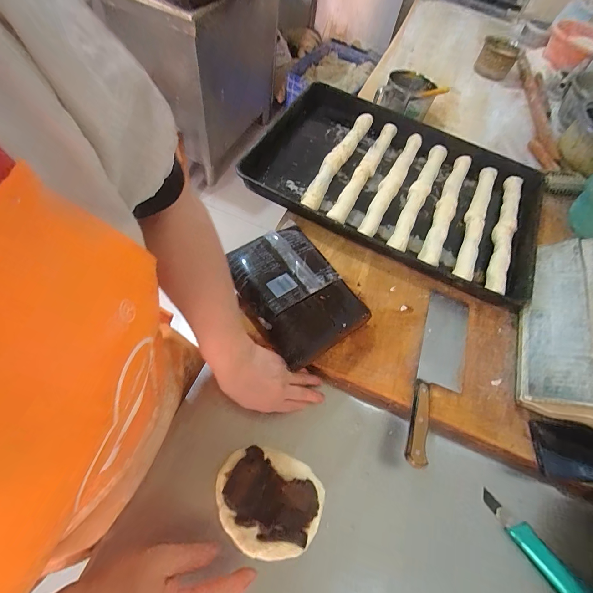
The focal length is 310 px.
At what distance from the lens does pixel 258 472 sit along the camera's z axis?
0.429 metres

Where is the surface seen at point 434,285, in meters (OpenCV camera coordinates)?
(0.260, -0.020, 0.590)

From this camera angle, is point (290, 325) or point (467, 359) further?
point (467, 359)

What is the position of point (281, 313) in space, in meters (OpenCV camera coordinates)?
(-0.022, 0.025, 0.459)

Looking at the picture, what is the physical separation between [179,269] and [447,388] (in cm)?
43.0

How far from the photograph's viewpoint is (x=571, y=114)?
0.912 m

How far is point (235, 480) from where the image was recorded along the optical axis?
0.425 m

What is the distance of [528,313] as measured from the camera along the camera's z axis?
0.547 meters

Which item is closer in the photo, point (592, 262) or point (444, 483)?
point (444, 483)

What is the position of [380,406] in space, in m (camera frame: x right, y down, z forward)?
(0.136, 0.177, 0.509)

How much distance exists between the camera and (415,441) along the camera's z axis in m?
0.437

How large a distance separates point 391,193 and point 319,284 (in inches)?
12.87

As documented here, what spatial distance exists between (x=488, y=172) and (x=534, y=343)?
1.540 ft

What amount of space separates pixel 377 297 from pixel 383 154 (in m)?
0.433

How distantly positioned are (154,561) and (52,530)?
147 mm

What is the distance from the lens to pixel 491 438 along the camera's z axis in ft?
1.544

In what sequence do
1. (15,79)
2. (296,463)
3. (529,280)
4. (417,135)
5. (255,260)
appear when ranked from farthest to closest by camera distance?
(417,135) > (529,280) > (255,260) > (296,463) > (15,79)

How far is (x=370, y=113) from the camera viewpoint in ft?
2.509

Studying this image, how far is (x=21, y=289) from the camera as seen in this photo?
166 mm

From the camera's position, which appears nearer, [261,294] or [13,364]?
[13,364]

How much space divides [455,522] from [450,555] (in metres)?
0.044

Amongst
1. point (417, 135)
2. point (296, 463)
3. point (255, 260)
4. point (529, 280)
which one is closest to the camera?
point (296, 463)

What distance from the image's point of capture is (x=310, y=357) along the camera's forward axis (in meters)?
0.435
